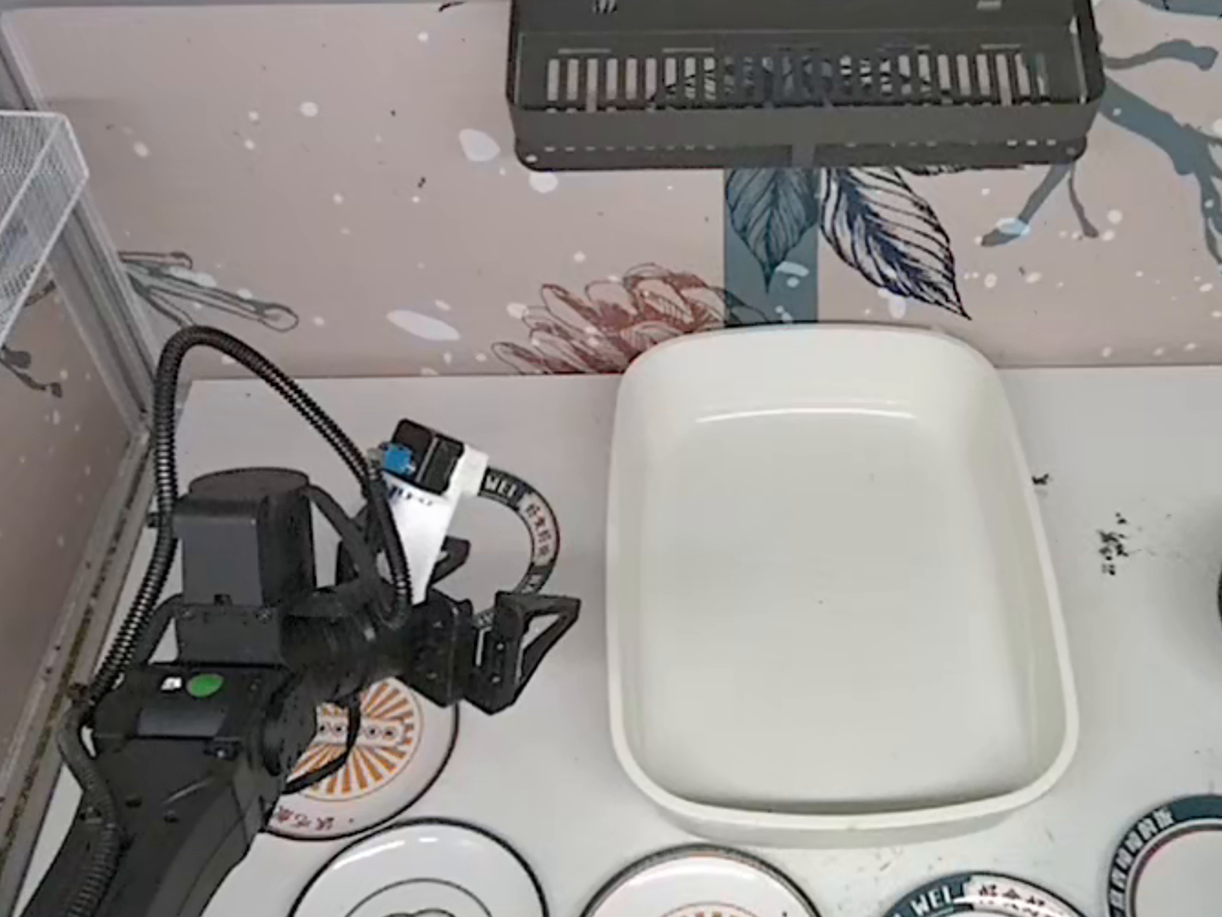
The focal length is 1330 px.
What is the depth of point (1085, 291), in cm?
120.6
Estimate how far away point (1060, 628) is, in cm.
95.3
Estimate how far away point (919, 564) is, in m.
1.092
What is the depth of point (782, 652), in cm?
103.4
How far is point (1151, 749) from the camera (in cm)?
99.5
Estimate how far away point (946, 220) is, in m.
1.157
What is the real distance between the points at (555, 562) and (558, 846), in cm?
24.3
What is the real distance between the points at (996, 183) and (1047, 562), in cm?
34.4
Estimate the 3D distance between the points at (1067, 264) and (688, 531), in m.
0.416
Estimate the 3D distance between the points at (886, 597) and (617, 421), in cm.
26.2
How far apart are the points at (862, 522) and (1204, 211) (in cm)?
40.3
